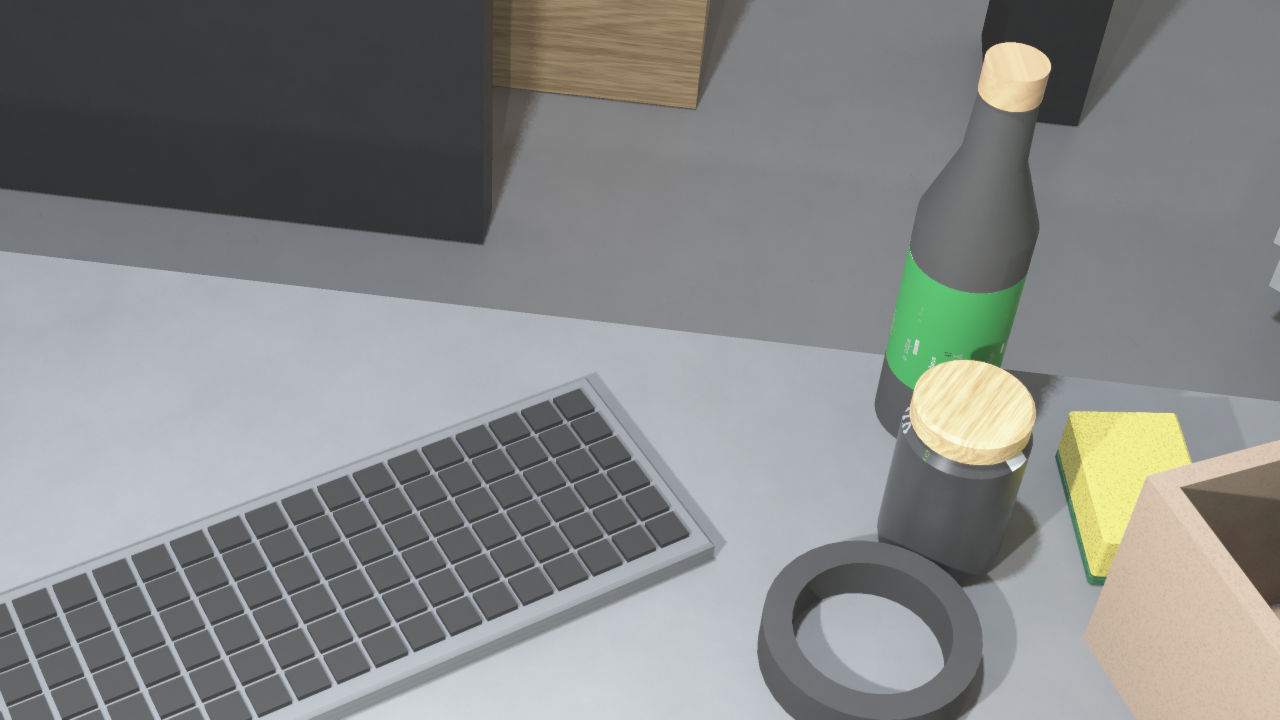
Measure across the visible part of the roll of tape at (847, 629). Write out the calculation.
Real size ≈ 10.5 cm
Edge pixels: (759, 629), (981, 629)
Apparent size = 981 − 759 = 222 px
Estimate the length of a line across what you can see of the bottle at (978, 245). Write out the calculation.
Real size ≈ 5.8 cm
Edge pixels: (912, 230), (1031, 257)
Apparent size = √((1031 − 912)² + (257 − 230)²) = 122 px
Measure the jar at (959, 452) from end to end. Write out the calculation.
Real size ≈ 10.0 cm
Edge pixels: (926, 558), (988, 364)
Apparent size = √((988 − 926)² + (558 − 364)²) = 204 px
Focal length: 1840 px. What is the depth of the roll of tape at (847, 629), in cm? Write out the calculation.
Depth = focal length × real size ÷ apparent size = 1840 × 10.5 ÷ 222 = 87.0 cm
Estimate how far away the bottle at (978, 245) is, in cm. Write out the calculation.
Depth = focal length × real size ÷ apparent size = 1840 × 5.8 ÷ 122 = 87.5 cm
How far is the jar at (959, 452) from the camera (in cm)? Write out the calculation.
Depth = focal length × real size ÷ apparent size = 1840 × 10.0 ÷ 204 = 90.2 cm
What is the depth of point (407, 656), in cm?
84.5
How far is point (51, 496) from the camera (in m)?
0.917
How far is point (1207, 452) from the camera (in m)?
0.988
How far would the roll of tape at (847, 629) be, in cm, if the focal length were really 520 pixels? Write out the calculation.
Depth = focal length × real size ÷ apparent size = 520 × 10.5 ÷ 222 = 24.6 cm
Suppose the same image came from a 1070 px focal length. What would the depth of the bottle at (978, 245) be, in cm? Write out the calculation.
Depth = focal length × real size ÷ apparent size = 1070 × 5.8 ÷ 122 = 50.9 cm
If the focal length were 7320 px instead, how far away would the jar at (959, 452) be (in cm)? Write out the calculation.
Depth = focal length × real size ÷ apparent size = 7320 × 10.0 ÷ 204 = 358.8 cm
